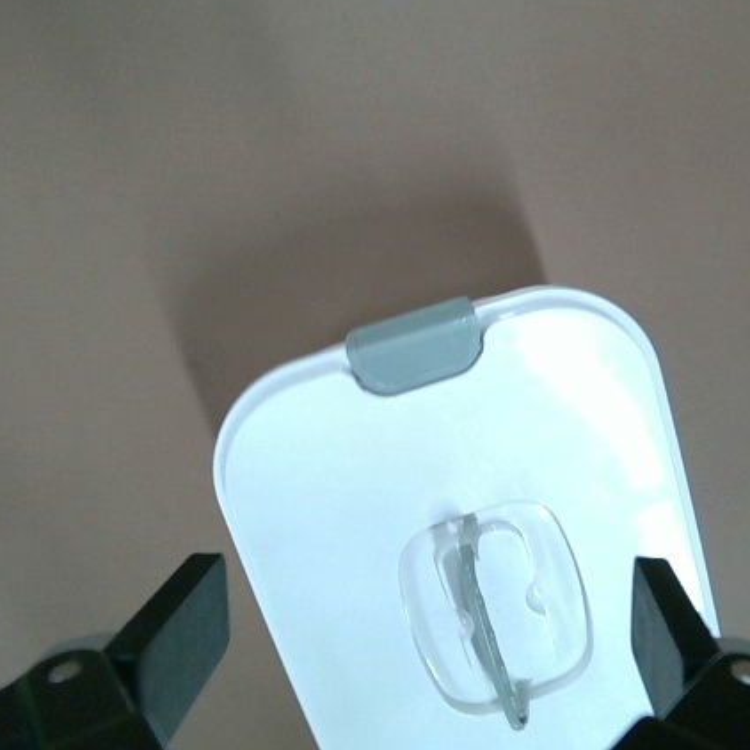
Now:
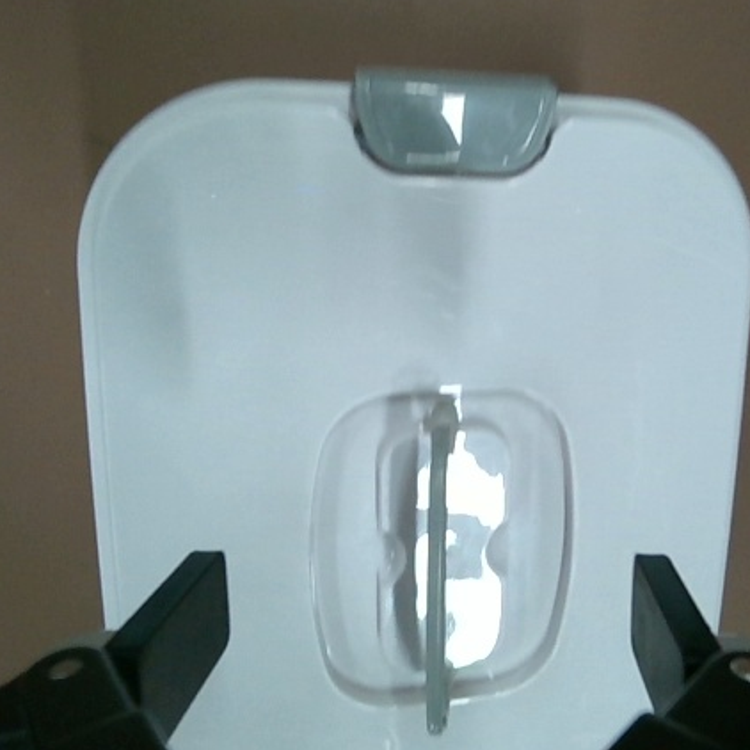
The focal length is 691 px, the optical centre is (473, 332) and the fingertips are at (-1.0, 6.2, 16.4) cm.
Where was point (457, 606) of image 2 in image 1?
[517, 641]
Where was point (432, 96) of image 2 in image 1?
[397, 346]
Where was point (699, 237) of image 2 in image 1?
[610, 364]
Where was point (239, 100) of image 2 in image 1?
[282, 384]
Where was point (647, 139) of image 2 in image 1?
[552, 315]
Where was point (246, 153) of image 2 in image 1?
[297, 415]
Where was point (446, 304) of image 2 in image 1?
[448, 461]
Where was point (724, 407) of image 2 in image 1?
[664, 463]
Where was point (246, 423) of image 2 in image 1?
[347, 568]
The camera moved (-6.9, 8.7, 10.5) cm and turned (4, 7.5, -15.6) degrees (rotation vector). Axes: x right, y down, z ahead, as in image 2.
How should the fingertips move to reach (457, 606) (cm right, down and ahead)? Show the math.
Match in image 1: (517, 641)
Lens distortion: small
With the camera's turn undone = (517, 641) rotated by (-4, -7.5, 15.6) degrees = (332, 691)
Shift in x = 332 − 457 = -125 px
Pixels from centre = 332 − 473 = -141 px
Depth = (focal length × move right − pixels from centre × move ahead) / shift = (691 × (-6.9) − (-141) × 10.5) / (-125) = (-4767.9 − (-1480.5)) / (-125) = -3287.4 / (-125) = 26.3 cm
Right of the camera = (x − centre x) × depth / focal length = (457 − 473) × 26.3 / 691 = -0.6 cm
Down from the camera = (y − centre y) × depth / focal length = (606 − 332) × 26.3 / 691 = 10.4 cm
Offset = (right, down, depth) − fingertips = (-0.6, 10.4, 26.3) − (-1.0, 6.2, 16.4) = (0.4, 4.2, 9.9) cm
If I closed now, would that point be between the fingertips? no
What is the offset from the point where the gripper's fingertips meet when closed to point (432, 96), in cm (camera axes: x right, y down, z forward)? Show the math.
Match in image 1: (397, 346)
Lens distortion: small
With the camera's turn undone = (397, 346) rotated by (-4, -7.5, 15.6) degrees = (297, 361)
Shift in y = 361 − 96 = 265 px
Pixels from centre = 361 − 332 = 29 px
Depth = (focal length × move down − pixels from centre × move ahead) / shift = (691 × 8.7 − 29 × 10.5) / 265 = (6011.7 − 304.5) / 265 = 5707.2 / 265 = 21.5 cm
Right of the camera = (x − centre x) × depth / focal length = (432 − 473) × 21.5 / 691 = -1.3 cm
Down from the camera = (y − centre y) × depth / focal length = (96 − 332) × 21.5 / 691 = -7.3 cm
Offset = (right, down, depth) − fingertips = (-1.3, -7.3, 21.5) − (-1.0, 6.2, 16.4) = (-0.3, -13.5, 5.1) cm
If I closed now, would that point be between the fingertips? no
